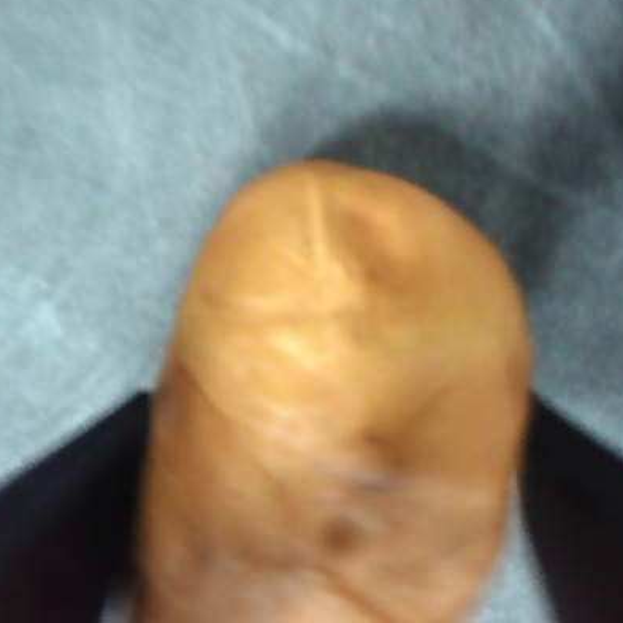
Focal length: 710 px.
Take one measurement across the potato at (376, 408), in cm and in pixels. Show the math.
True span ~ 4.7 cm
Endpoints: (161, 382), (523, 426)
Span in the image = sqrt((523 - 161)**2 + (426 - 382)**2) = 365 px
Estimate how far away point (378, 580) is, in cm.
8.5
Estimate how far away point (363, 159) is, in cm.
12.6
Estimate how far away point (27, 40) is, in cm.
13.0
